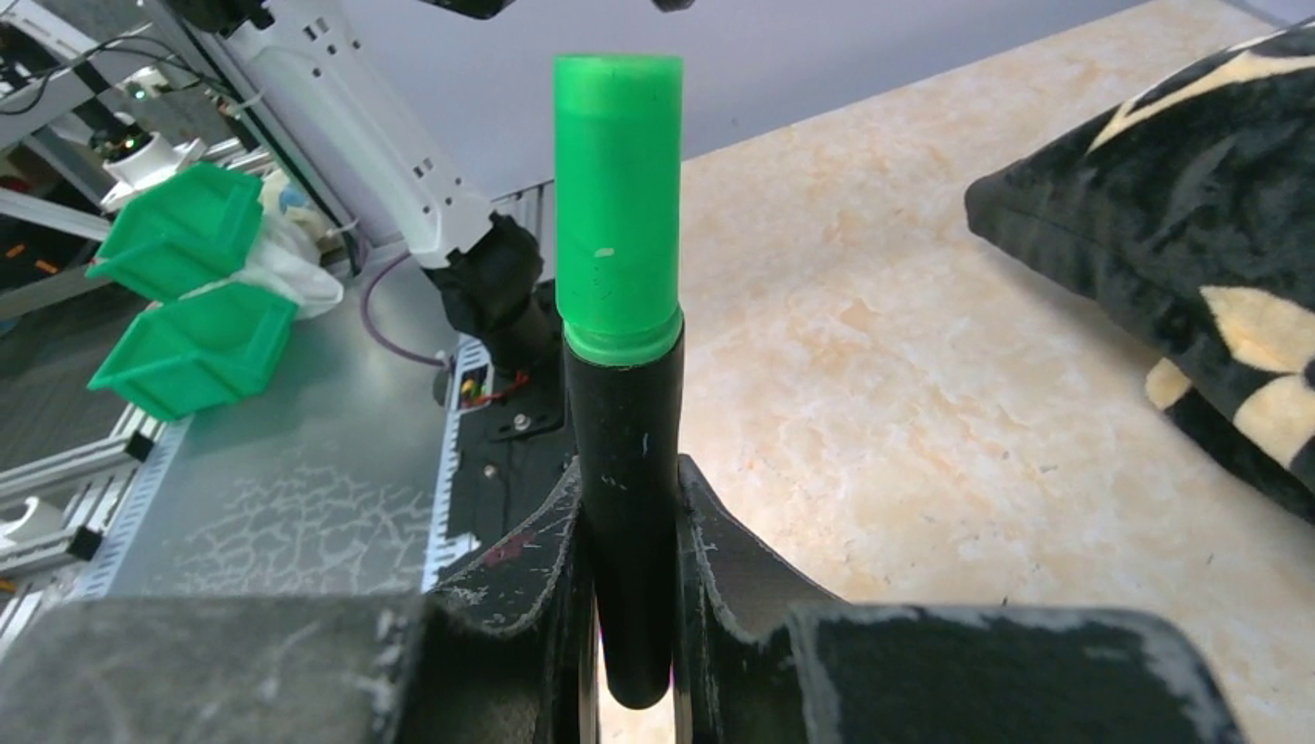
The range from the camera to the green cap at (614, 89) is 7.0 centimetres.
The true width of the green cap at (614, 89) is 1.4 centimetres.
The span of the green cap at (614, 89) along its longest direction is 3.5 centimetres.
